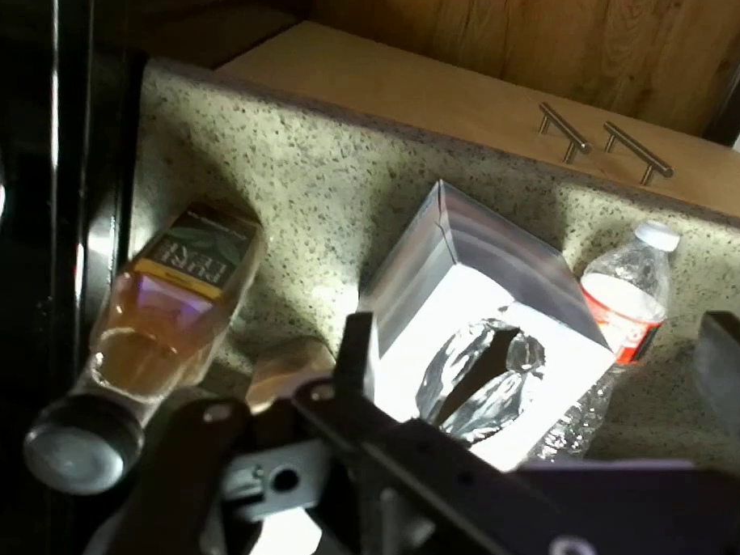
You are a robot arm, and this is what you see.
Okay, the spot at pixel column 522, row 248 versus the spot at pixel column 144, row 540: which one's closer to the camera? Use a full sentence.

Of the spot at pixel column 522, row 248 and the spot at pixel column 144, row 540, the lower depth value goes to the spot at pixel column 144, row 540.

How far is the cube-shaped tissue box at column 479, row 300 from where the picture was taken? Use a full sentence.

The cube-shaped tissue box at column 479, row 300 is at a depth of 12.0 inches.

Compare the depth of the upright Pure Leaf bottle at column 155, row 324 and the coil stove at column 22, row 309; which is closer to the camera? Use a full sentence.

Out of the upright Pure Leaf bottle at column 155, row 324 and the coil stove at column 22, row 309, closest to the camera is the upright Pure Leaf bottle.

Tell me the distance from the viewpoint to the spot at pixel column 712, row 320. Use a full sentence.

Relative to the camera, the spot at pixel column 712, row 320 sits at a depth of 5.7 inches.

